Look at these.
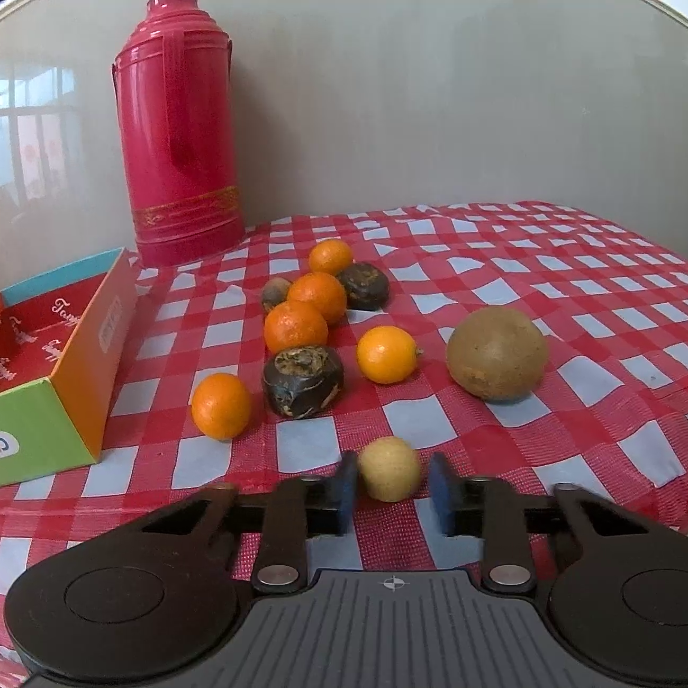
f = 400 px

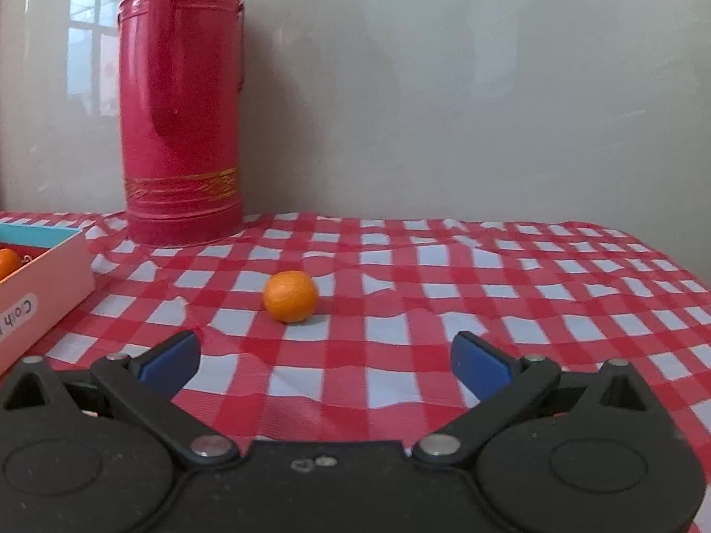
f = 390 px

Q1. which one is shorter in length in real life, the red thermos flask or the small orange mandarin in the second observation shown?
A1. The small orange mandarin.

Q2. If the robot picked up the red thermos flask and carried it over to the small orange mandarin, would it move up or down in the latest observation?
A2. Down.

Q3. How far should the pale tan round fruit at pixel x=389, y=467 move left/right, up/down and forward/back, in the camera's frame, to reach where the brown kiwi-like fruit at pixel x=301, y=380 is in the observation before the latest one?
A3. Left 0.044 m, then up 0.031 m, then forward 0.046 m.

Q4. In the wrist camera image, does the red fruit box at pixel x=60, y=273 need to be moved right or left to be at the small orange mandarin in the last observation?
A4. Right.

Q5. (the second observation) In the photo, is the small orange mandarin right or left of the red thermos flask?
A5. Right.

